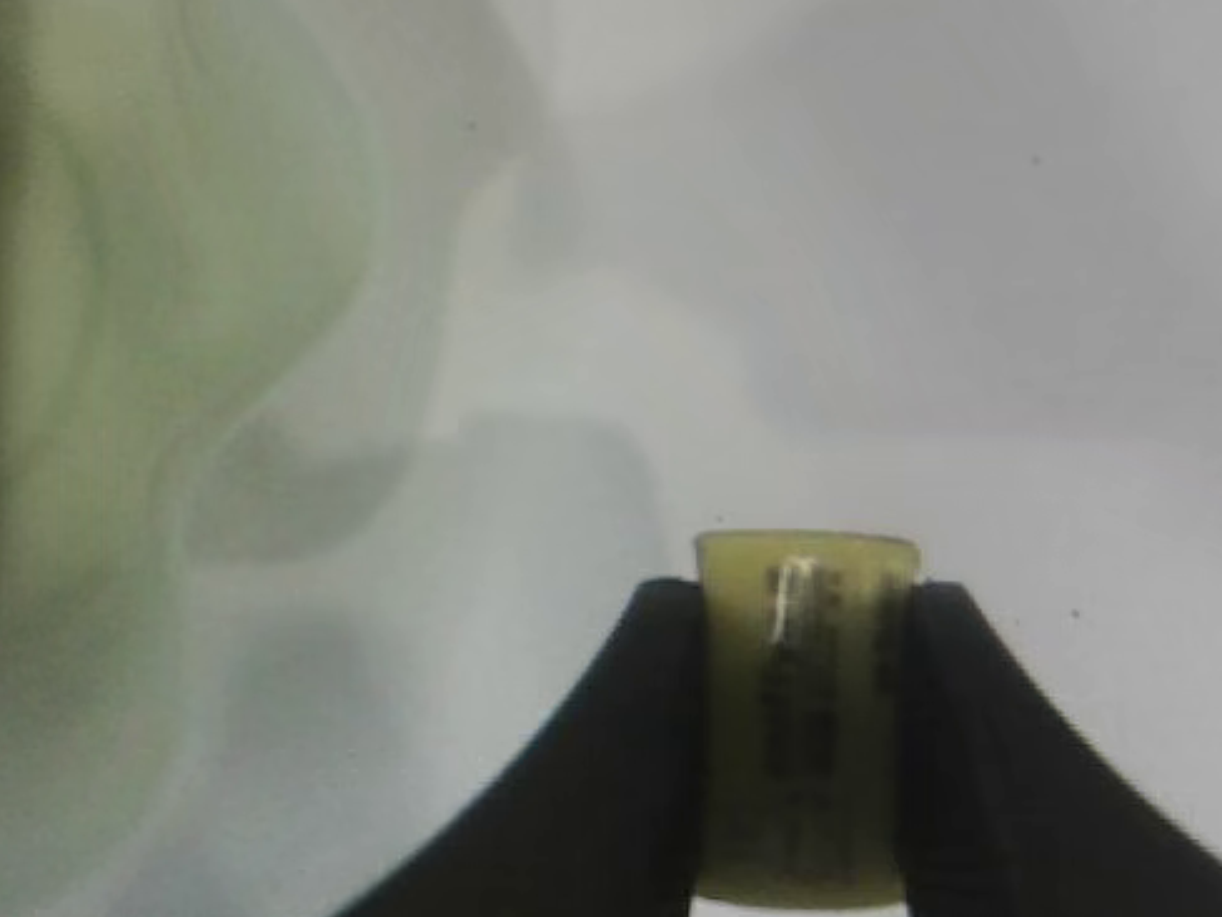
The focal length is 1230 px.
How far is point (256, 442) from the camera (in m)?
0.196
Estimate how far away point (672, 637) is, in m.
0.104
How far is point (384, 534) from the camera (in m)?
0.194
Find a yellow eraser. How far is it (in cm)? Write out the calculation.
Position in the image: (805, 602)
Opposite edges: (808, 532), (808, 908)
Apparent size = 908 - 532 = 376 px
Actual size ~ 3.1 cm
Distance from the camera = focal length * actual size / apparent size = 1230 * 3.1 / 376 = 10.1 cm
